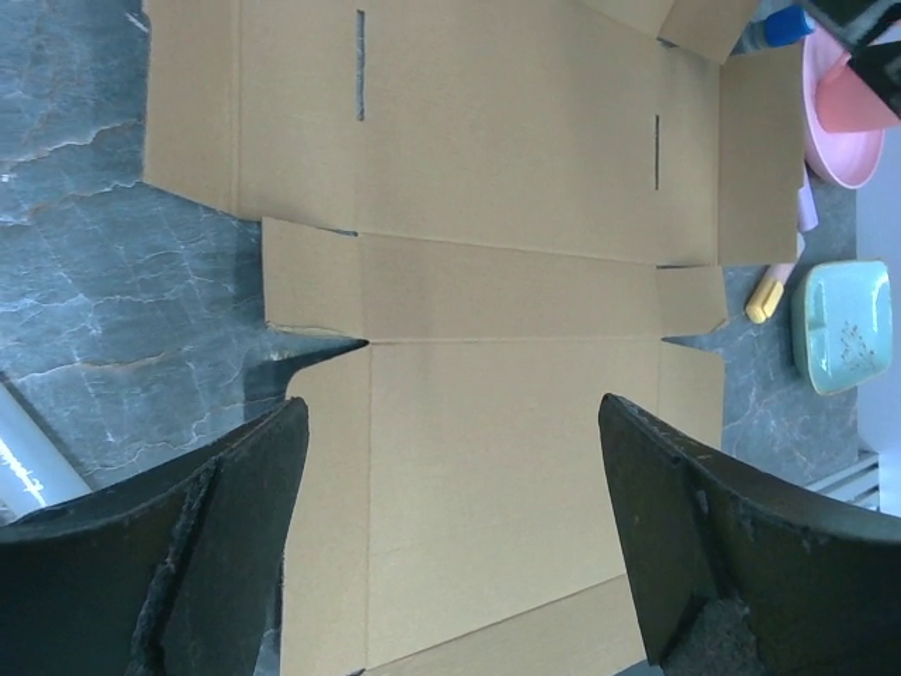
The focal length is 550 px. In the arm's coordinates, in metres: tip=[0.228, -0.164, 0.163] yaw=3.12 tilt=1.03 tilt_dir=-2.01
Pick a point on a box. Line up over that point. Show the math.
Box: pixel (517, 155)
Going straight down, the gripper lands at: (282, 384)
Error right in the image ≈ 0.149 m
Error up in the image ≈ 0.144 m
Image right, in the arm's axes = (cos(yaw), sin(yaw)) = (cos(3.12), sin(3.12)) = (-1.000, 0.022)
Image up, in the arm's axes = (-sin(yaw), cos(yaw)) = (-0.022, -1.000)
Move = error right × image right + error up × image up = 0.149 × (-1.000, 0.022) + 0.144 × (-0.022, -1.000) = (-0.152, -0.141) m
Target = tip + move = (0.228, -0.164) + (-0.152, -0.141) = (0.076, -0.305) m
Distance to move = √((-0.152)² + (-0.141)²) = 0.207 m
Lined up before moving (within 0.02 m)? 0.207 ≥ 0.02, so no
